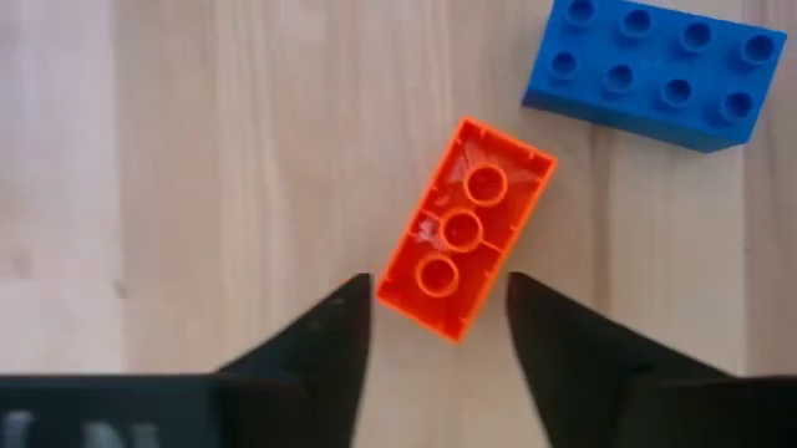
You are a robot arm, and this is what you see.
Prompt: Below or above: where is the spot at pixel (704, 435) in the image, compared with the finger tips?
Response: below

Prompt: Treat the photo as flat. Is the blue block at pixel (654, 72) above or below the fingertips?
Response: above

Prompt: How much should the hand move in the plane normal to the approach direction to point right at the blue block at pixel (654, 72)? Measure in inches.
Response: right: 2.5 in; up: 2.3 in

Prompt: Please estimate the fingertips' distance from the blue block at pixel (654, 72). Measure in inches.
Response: 3.6 in

